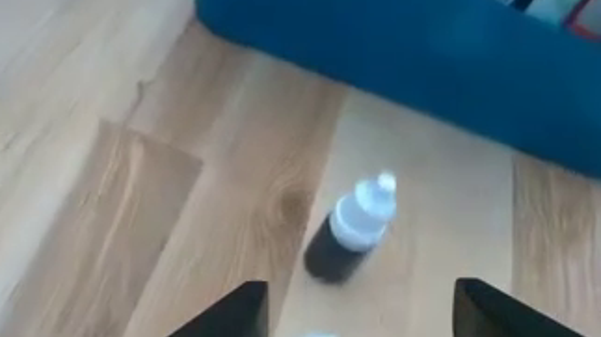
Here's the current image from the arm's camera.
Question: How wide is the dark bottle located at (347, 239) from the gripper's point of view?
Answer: 18 mm.

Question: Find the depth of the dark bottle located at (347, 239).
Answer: 196 mm.

